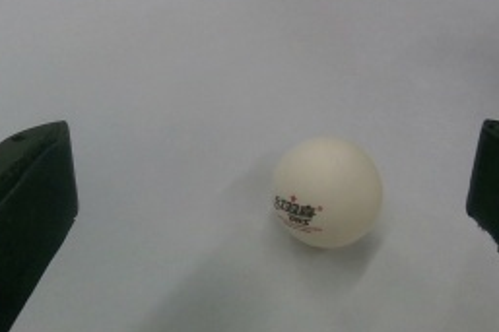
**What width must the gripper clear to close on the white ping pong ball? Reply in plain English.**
A grasp on the white ping pong ball requires a jaw opening of about 3.7 cm.

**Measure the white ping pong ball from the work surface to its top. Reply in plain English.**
The white ping pong ball rises 3.8 cm from the work surface.

